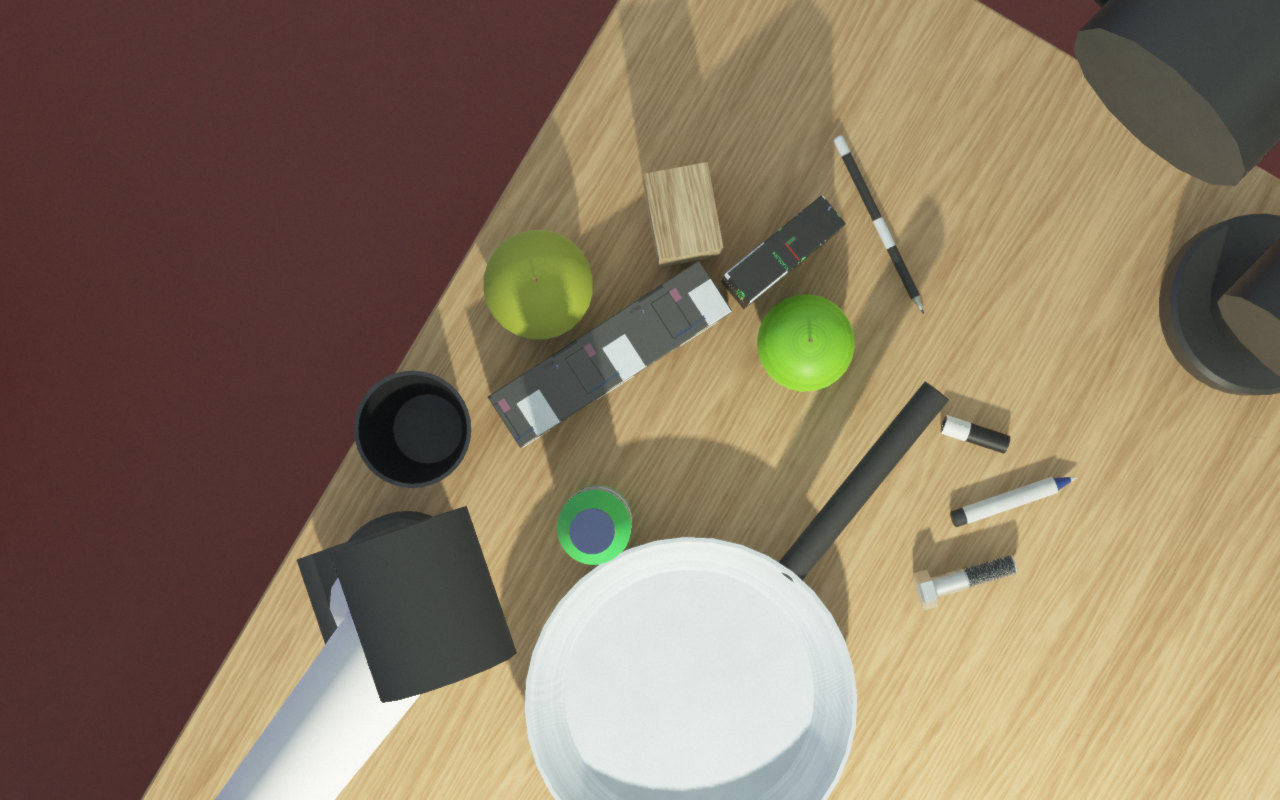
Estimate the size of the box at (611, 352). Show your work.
Real span ≈ 18.3 cm
Edges: (504, 422), (715, 286)
Apparent span = sqrt((715 - 504)^2 + (422 - 286)^2) = 251 px
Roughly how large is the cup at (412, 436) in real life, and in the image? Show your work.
Real span ≈ 8.2 cm
Edges: (412, 371), (412, 487)
Apparent span = 487 - 371 = 116 px
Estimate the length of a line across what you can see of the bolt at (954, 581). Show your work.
Real span ≈ 7.7 cm
Edges: (916, 592), (1015, 564)
Apparent span = sqrt((1015 - 916)^2 + (592 - 564)^2) = 103 px
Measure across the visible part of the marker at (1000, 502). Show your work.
Real span ≈ 9.7 cm
Edges: (952, 519), (1075, 477)
Apparent span = sqrt((1075 - 952)^2 + (519 - 477)^2) = 130 px
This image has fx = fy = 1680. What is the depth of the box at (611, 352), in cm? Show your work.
Distance = focal length * real span / apparent span = 1680 * 18.3 / 251 = 122.5 cm
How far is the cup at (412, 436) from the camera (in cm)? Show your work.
Distance = focal length * real span / apparent span = 1680 * 8.2 / 116 = 118.8 cm
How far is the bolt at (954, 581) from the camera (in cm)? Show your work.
Distance = focal length * real span / apparent span = 1680 * 7.7 / 103 = 125.6 cm
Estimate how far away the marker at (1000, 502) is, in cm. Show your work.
Distance = focal length * real span / apparent span = 1680 * 9.7 / 130 = 125.4 cm
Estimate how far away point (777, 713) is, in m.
1.251
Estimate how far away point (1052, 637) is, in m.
1.256
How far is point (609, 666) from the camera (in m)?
1.251
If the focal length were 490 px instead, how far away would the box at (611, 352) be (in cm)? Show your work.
Distance = focal length * real span / apparent span = 490 * 18.3 / 251 = 35.7 cm
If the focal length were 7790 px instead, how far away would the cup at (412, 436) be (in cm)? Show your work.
Distance = focal length * real span / apparent span = 7790 * 8.2 / 116 = 550.7 cm
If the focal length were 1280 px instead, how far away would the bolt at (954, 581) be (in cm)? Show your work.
Distance = focal length * real span / apparent span = 1280 * 7.7 / 103 = 95.7 cm
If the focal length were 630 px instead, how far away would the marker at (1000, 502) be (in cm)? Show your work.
Distance = focal length * real span / apparent span = 630 * 9.7 / 130 = 47.0 cm
